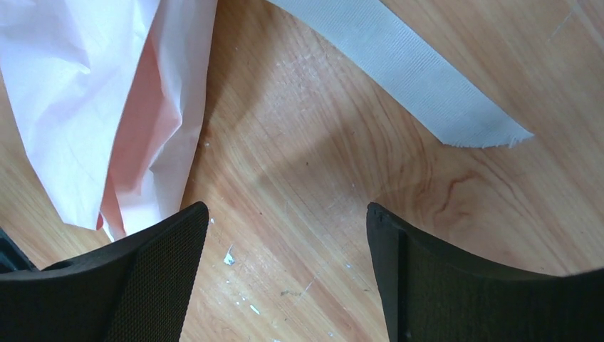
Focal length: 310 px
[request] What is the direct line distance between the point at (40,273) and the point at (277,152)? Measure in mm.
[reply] 110 millimeters.
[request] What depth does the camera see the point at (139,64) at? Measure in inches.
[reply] 5.3 inches.
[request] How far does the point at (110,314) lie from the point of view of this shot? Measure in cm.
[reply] 7.2 centimeters.
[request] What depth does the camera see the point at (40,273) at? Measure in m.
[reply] 0.063 meters.
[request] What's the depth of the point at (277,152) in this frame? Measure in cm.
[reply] 15.9 centimeters.
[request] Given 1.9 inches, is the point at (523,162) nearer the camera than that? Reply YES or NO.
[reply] NO.
